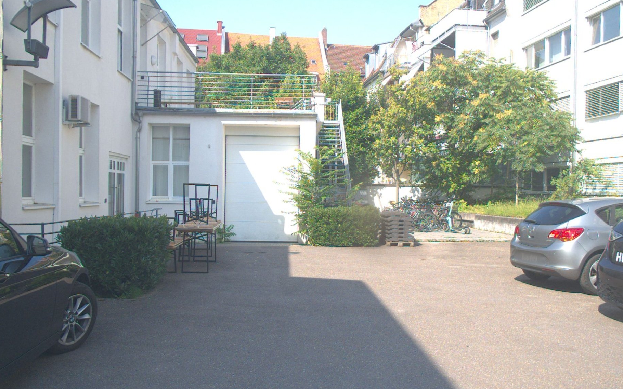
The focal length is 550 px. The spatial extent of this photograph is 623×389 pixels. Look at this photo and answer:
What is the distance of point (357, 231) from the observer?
619 inches

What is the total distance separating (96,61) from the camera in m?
13.8

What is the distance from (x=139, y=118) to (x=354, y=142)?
1330 cm

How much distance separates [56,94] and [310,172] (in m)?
8.21

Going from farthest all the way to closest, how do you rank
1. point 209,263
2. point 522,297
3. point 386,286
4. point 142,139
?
point 142,139 > point 209,263 > point 386,286 > point 522,297

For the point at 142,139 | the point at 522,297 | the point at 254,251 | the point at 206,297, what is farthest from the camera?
the point at 142,139

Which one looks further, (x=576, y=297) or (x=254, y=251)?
(x=254, y=251)

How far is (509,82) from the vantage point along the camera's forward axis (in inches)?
945

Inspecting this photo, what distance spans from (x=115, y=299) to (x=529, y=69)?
73.1 ft

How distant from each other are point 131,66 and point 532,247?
42.5ft

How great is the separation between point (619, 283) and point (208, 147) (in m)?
13.1

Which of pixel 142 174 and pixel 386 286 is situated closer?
pixel 386 286

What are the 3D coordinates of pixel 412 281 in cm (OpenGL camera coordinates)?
(174, -142, -950)

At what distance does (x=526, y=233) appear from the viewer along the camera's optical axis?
9.60 m

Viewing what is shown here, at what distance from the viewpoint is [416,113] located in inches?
962

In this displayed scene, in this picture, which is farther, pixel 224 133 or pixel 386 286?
pixel 224 133

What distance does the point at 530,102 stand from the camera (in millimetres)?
23106

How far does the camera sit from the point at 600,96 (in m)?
23.3

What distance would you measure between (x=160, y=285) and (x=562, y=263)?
20.5 ft

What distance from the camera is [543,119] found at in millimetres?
22018

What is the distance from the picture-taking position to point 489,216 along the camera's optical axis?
21143 millimetres

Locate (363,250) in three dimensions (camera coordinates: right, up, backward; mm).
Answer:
(1392, -1425, -14705)

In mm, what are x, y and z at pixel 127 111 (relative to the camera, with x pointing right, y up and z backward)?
(-5544, 2376, -16620)
